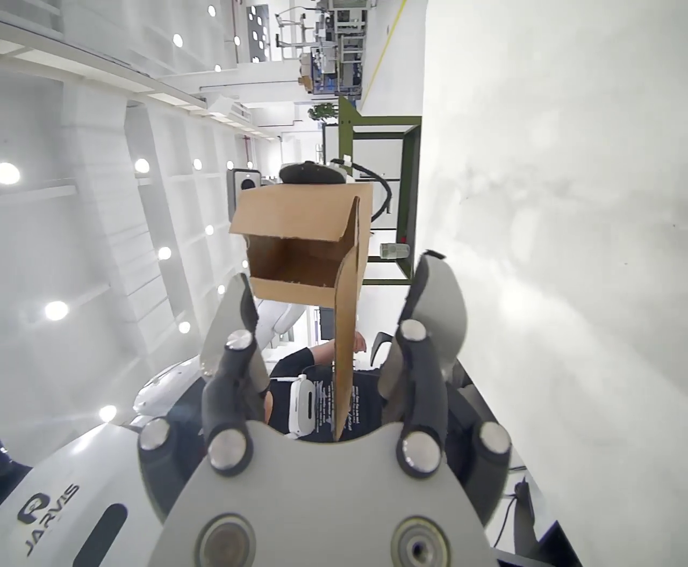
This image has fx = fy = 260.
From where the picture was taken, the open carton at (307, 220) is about 161 mm away.
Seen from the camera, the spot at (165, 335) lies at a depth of 4576 mm.
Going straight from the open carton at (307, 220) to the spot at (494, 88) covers 294 mm.
